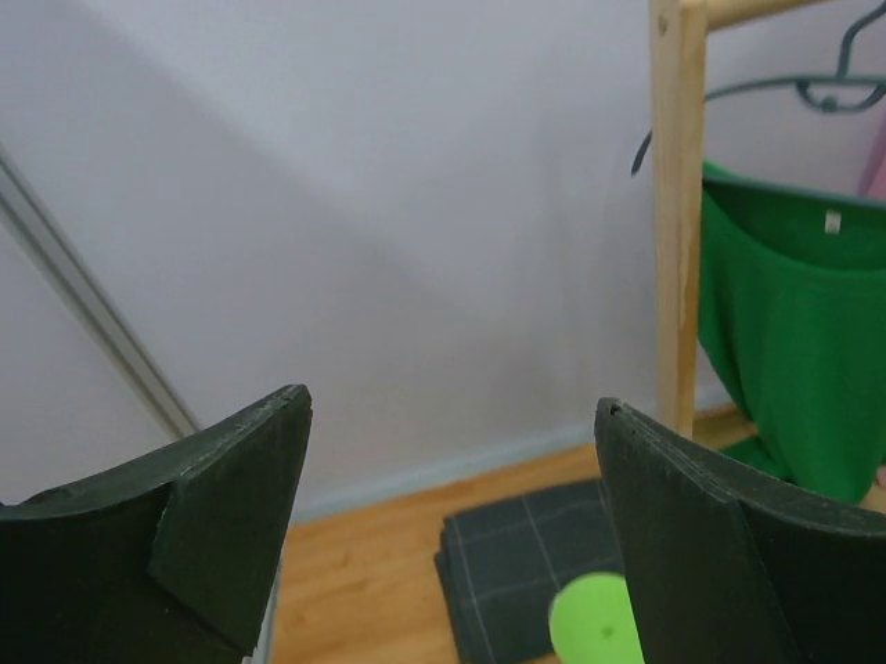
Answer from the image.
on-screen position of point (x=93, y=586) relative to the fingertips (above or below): below
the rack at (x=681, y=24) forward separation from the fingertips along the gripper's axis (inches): 11.1
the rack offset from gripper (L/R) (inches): right 5.4
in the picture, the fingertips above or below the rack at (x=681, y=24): below
